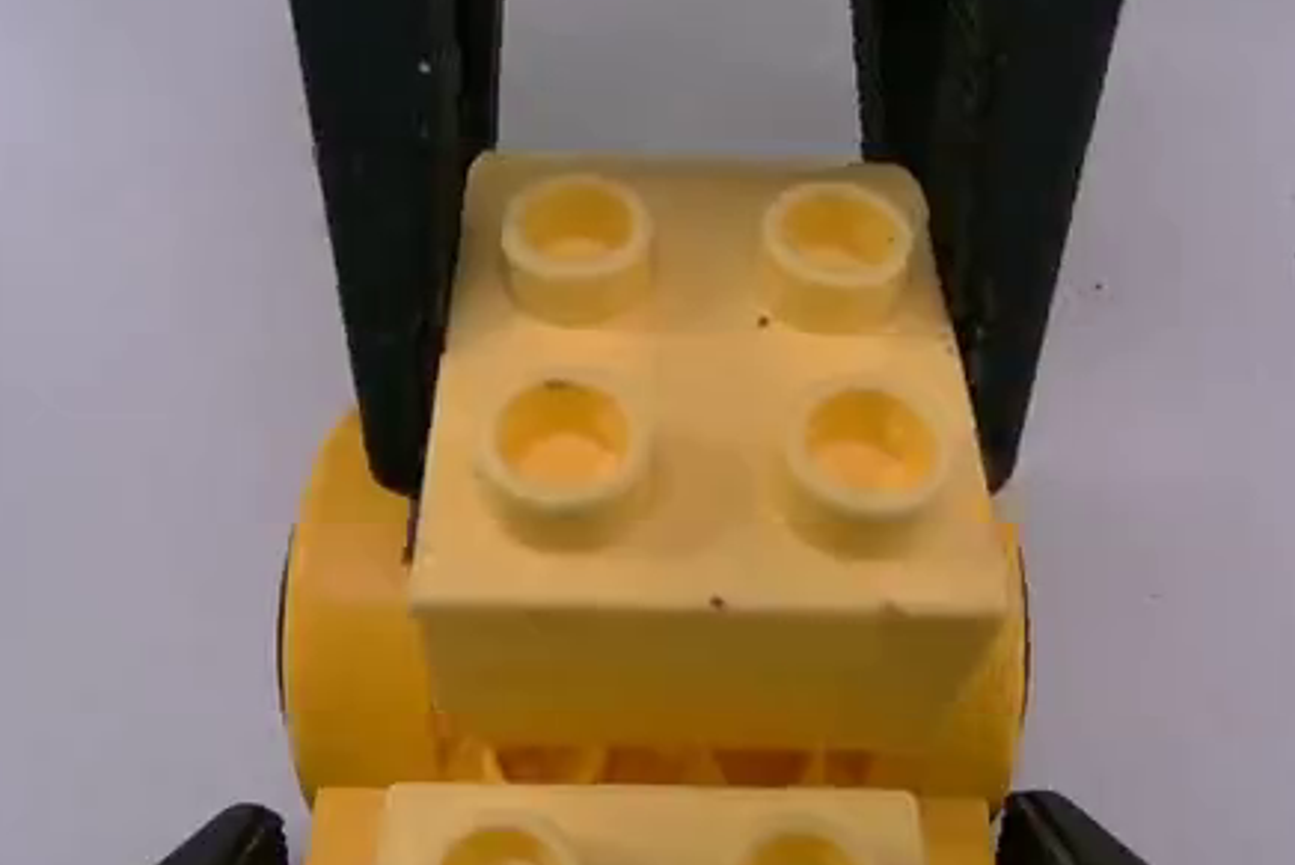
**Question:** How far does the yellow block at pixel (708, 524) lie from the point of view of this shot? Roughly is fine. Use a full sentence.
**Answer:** The range from the camera to the yellow block at pixel (708, 524) is 6 centimeters.

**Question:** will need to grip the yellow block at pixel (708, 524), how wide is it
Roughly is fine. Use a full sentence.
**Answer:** The width of the yellow block at pixel (708, 524) is 3 centimeters.

